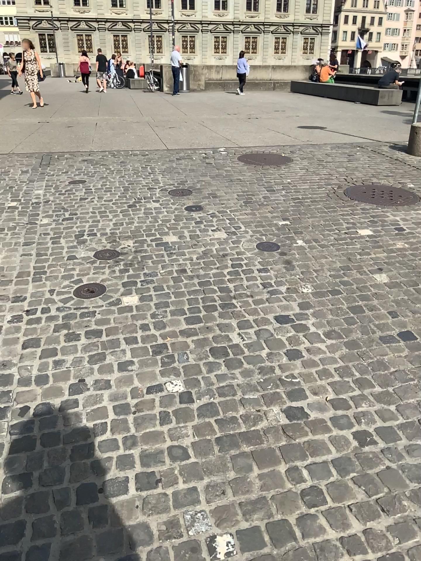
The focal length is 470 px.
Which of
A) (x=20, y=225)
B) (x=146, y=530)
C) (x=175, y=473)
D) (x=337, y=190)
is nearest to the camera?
(x=146, y=530)

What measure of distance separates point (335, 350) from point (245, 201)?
2355 millimetres

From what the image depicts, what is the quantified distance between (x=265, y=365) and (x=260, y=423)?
38cm

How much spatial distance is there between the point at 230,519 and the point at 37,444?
823 millimetres

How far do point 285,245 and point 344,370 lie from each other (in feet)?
4.88

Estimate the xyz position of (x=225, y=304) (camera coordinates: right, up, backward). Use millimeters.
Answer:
(98, -183, -2826)

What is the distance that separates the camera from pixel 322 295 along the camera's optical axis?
2.92 m

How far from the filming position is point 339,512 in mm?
1616

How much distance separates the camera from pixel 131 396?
83.6 inches

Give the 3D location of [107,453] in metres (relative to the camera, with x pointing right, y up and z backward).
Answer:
(-0.40, -0.70, -1.84)

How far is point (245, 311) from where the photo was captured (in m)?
2.76

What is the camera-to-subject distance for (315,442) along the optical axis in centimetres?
189

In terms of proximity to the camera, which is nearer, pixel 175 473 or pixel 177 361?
pixel 175 473

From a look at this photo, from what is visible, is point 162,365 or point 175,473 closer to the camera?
point 175,473

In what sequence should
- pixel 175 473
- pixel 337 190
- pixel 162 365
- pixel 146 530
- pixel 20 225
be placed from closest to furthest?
pixel 146 530
pixel 175 473
pixel 162 365
pixel 20 225
pixel 337 190

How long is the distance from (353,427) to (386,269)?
1.57 metres

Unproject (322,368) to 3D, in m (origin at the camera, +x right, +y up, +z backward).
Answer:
(0.56, -0.46, -2.30)

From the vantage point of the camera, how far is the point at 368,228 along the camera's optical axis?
12.9ft

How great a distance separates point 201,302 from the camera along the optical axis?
285 centimetres

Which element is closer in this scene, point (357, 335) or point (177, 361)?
point (177, 361)

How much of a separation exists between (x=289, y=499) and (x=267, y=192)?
11.4 feet

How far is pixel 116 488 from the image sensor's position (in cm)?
170

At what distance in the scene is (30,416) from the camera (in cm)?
201
